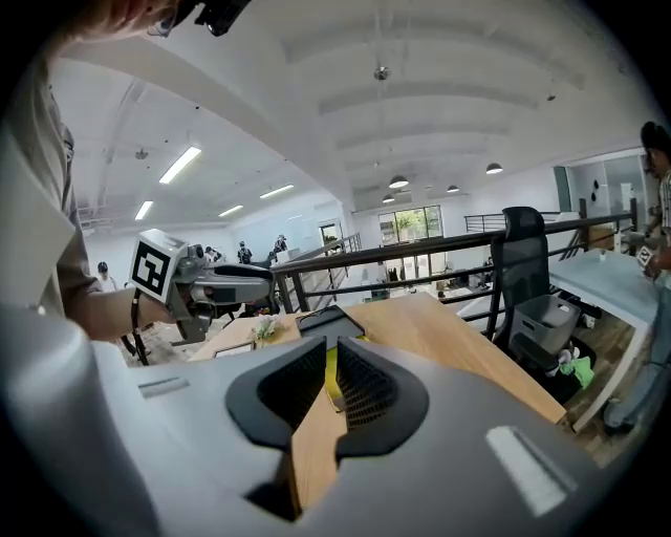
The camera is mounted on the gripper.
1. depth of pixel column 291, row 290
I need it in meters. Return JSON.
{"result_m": 1.32}
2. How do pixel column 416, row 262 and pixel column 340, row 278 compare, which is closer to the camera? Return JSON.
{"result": "pixel column 340, row 278"}
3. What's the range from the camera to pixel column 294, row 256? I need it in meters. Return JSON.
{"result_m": 2.87}
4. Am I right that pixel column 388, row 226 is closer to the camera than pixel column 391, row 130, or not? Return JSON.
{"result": false}
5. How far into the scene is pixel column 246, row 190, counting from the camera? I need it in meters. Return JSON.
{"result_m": 5.49}
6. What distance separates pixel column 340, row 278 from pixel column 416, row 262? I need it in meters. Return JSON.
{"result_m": 6.10}
